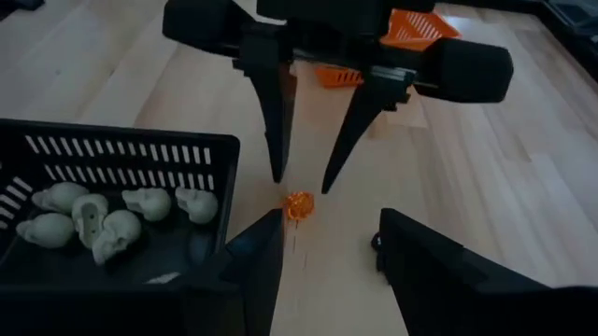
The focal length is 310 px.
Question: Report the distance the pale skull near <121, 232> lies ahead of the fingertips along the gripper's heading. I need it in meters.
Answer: 0.064

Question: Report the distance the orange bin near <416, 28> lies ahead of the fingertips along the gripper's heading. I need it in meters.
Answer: 0.301

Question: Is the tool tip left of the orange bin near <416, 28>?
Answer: Yes

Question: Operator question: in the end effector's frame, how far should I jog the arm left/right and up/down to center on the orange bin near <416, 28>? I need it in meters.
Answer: 0.125 right; 0.086 up

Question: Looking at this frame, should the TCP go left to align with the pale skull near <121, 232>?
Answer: Yes

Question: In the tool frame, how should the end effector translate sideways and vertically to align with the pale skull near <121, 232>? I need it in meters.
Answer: 0.121 left; 0.046 down

